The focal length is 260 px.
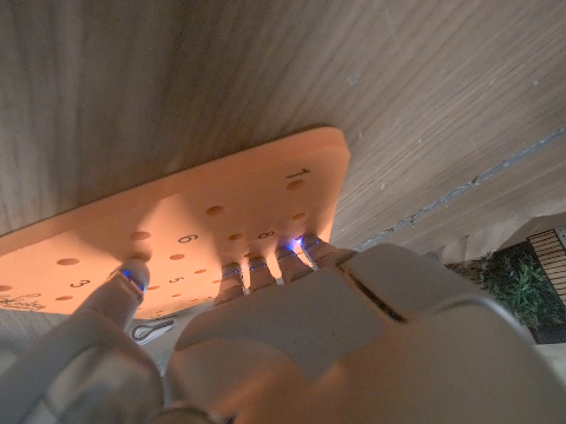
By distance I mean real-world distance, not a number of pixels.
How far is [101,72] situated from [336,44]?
62 millimetres

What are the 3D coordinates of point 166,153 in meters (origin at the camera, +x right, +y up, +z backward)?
(-0.041, 0.019, -0.089)

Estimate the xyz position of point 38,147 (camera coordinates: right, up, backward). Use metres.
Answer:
(-0.074, 0.018, -0.072)

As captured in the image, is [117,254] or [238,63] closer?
[238,63]

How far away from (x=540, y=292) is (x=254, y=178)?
0.530 m

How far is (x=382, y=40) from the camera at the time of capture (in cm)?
8.0

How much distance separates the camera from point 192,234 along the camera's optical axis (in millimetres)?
108

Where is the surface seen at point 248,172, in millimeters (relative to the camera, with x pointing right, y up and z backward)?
(-12, 12, -88)

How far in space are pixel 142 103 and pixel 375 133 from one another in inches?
3.57

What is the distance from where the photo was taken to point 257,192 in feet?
0.320

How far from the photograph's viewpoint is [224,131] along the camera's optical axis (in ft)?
0.295

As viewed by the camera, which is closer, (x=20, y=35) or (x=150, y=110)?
(x=20, y=35)

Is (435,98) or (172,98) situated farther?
(435,98)

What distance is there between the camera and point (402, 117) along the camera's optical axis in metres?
0.113

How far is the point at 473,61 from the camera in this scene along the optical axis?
98mm

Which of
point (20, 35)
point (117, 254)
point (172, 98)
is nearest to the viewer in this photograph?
point (20, 35)

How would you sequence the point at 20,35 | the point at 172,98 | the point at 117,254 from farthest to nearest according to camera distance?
the point at 117,254 → the point at 172,98 → the point at 20,35

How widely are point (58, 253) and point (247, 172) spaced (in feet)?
0.258

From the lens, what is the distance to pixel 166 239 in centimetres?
10.6

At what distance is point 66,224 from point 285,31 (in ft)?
0.303

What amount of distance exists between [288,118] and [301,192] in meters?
0.027

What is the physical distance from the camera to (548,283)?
0.425 meters

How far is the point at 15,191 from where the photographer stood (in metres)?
0.082
